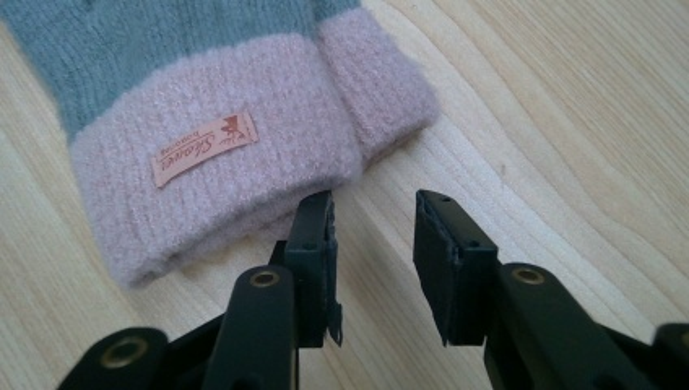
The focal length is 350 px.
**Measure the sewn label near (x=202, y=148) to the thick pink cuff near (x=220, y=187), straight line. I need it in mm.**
They're about 13 mm apart.

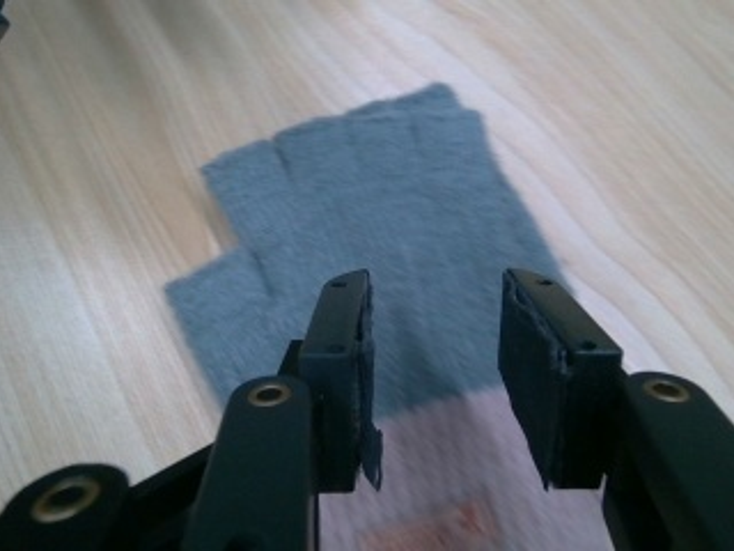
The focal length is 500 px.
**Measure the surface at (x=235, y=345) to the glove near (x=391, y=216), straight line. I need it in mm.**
They're about 64 mm apart.

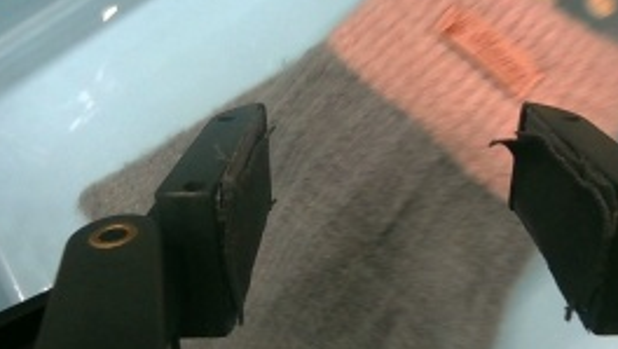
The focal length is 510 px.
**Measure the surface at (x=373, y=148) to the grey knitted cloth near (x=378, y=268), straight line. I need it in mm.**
They're about 38 mm apart.

